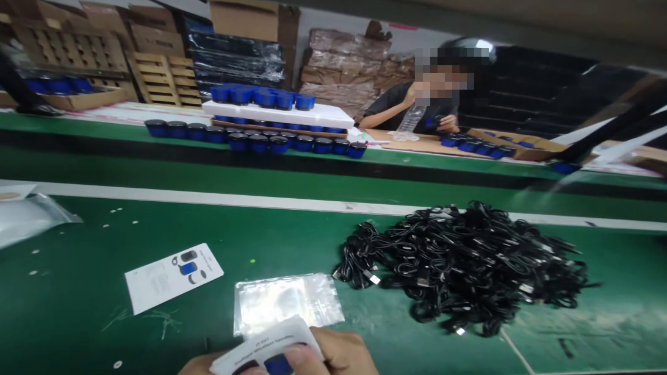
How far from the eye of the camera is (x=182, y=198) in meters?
0.306

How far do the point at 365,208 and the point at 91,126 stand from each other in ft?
2.948

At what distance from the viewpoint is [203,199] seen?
1.054 feet

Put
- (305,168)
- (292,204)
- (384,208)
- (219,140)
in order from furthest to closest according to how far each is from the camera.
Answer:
(305,168)
(219,140)
(384,208)
(292,204)

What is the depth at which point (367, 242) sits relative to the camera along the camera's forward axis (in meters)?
0.329

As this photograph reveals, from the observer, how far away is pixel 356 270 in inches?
11.54

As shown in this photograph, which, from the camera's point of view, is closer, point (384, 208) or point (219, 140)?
point (384, 208)

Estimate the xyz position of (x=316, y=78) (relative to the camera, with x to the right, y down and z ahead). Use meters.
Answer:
(-0.249, -1.925, 2.691)

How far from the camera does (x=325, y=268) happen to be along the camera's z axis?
0.289 m

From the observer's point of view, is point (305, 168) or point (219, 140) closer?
point (219, 140)

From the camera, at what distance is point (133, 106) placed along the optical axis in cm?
71.4

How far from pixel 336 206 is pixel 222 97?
60.7cm

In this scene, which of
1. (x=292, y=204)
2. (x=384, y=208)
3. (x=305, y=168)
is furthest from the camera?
(x=305, y=168)

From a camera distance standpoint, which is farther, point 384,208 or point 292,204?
point 384,208

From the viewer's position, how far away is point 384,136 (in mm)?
973

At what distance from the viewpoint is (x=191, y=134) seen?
58.5 cm

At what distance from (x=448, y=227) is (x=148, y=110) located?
1.157 metres

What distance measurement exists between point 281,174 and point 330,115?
1.090 feet

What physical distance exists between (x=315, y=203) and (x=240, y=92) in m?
0.581

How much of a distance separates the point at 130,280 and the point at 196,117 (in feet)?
2.567

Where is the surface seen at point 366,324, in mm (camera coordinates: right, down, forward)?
(42, 234, 240)

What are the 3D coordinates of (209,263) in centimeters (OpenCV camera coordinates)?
(-18.2, 14.8, 24.4)

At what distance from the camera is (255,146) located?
1.953ft
